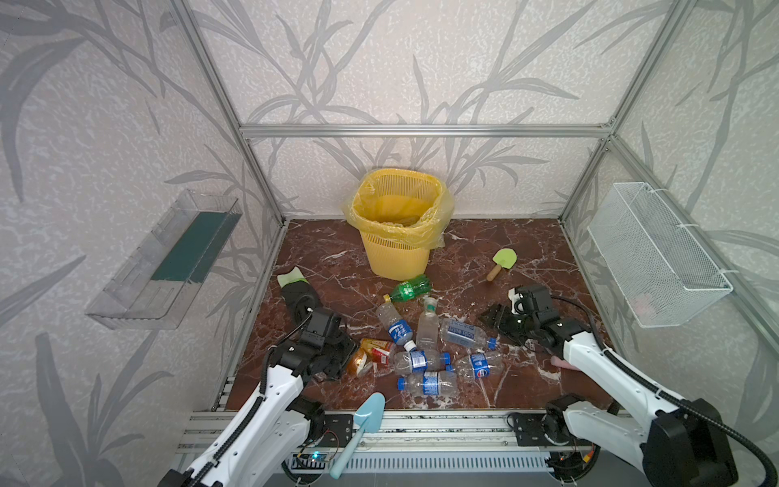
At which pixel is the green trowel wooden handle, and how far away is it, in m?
(506, 257), 1.107 m
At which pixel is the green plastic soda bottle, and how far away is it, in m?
(421, 285), 0.973 m
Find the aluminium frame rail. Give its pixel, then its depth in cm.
(247, 131), 96.1 cm
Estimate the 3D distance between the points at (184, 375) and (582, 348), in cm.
92.7
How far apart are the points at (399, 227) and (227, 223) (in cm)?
42.2
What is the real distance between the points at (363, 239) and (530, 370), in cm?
62.2
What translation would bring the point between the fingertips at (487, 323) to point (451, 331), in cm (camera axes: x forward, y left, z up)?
1.0, 10.3, -2.5
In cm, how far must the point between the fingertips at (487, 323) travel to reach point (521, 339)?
14.4
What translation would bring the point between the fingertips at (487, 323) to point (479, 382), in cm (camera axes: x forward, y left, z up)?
-2.6, 3.0, -15.6
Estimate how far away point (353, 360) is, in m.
0.767
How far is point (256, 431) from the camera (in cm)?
45.7
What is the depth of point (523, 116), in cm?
96.5
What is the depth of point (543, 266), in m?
1.095
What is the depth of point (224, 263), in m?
0.926
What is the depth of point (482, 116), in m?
0.962
